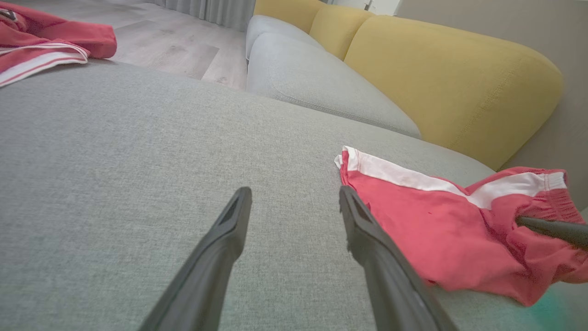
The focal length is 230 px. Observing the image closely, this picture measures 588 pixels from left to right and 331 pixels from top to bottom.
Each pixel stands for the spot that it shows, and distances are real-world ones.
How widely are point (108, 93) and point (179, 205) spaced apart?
0.192 meters

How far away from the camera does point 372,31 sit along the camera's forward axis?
1277 mm

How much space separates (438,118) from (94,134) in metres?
0.892

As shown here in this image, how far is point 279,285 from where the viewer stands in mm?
150

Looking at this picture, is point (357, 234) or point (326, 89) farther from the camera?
point (326, 89)

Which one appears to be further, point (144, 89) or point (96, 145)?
point (144, 89)

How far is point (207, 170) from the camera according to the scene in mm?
201

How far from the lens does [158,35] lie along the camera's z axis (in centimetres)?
178.7

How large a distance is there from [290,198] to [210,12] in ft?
12.279

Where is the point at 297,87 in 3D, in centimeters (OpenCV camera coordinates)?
(1.1, -24.7, 62.8)

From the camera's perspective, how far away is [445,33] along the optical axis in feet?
2.720

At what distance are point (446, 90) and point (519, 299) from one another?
738 millimetres

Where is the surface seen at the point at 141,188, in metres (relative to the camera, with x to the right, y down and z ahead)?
(-0.115, 0.010, 0.166)

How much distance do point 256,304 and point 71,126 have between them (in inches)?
8.59

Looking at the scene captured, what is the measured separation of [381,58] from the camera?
44.91 inches

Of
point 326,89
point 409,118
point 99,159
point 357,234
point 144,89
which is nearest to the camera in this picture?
point 357,234

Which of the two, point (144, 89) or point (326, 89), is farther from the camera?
point (326, 89)

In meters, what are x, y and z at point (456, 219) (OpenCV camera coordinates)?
(0.184, 0.050, 0.250)

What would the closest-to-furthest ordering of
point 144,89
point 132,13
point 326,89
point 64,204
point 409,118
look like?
point 64,204 < point 144,89 < point 326,89 < point 409,118 < point 132,13

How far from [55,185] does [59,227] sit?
36 millimetres

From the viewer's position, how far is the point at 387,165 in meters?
0.276

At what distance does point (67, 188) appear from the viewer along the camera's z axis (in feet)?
0.484

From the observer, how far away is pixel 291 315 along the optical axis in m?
0.140
